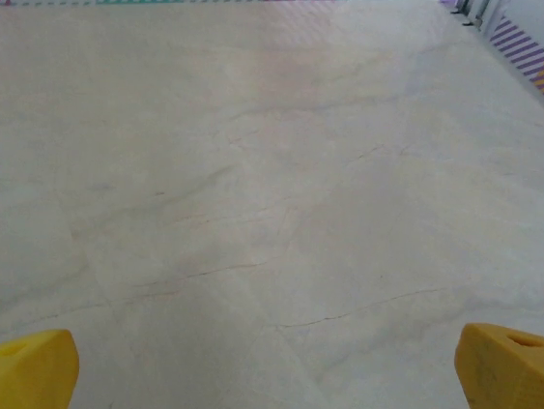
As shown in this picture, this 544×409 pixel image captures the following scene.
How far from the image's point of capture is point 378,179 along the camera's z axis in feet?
0.762

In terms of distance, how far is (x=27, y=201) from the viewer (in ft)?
0.674

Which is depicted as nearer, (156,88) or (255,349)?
(255,349)

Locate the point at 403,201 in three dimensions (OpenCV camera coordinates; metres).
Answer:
(0.076, -0.002, 0.221)

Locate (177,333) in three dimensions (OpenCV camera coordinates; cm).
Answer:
(-4.1, 5.6, 16.3)

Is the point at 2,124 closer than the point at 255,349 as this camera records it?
No

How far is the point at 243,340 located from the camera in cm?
16.3

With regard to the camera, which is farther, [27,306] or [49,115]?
[49,115]

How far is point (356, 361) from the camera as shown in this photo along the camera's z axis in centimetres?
16.0

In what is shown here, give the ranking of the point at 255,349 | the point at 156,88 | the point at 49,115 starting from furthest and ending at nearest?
the point at 156,88 > the point at 49,115 > the point at 255,349

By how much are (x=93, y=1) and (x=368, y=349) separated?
432 mm

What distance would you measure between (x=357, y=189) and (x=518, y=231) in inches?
3.51

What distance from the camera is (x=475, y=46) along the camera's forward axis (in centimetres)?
35.3

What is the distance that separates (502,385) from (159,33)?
1.174 feet

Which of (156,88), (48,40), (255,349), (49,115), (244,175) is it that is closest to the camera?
(255,349)

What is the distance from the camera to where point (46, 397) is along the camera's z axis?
0.265 feet

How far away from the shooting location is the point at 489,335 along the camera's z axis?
0.082m

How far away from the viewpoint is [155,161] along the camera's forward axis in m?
0.231

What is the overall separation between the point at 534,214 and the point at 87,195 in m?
0.255

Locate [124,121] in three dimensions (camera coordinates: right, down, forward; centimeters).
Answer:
(-10.1, -5.7, 25.5)

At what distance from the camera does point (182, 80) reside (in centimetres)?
29.1

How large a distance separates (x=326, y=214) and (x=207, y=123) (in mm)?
107

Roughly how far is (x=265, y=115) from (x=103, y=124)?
110 millimetres
